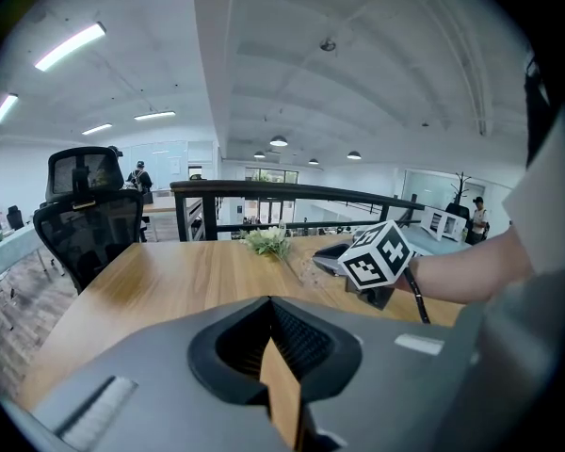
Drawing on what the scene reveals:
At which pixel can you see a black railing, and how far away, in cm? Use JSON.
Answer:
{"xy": [285, 190], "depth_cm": 76.8}

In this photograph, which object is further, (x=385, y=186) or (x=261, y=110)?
(x=385, y=186)

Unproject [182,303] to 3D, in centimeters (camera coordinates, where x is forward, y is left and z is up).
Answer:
(27.5, 24.5, -19.2)

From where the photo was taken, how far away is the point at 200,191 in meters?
0.618

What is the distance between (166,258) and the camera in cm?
43.1

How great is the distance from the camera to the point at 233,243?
0.625 meters

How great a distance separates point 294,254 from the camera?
58.5 cm

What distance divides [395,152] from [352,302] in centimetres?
638.1

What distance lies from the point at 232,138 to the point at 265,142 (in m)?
1.422

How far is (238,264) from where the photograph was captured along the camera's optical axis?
18.76 inches

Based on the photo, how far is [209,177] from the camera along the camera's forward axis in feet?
14.809

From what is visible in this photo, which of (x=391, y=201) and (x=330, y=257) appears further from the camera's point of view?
(x=391, y=201)

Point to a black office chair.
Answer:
(87,226)

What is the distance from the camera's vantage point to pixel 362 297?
9.88 inches

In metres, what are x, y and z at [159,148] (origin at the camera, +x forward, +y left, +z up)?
(3.215, 3.786, 2.478)

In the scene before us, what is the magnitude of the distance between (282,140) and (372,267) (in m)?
4.272

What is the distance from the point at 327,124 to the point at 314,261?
5.755m

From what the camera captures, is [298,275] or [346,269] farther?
[298,275]

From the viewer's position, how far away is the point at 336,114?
378.9cm
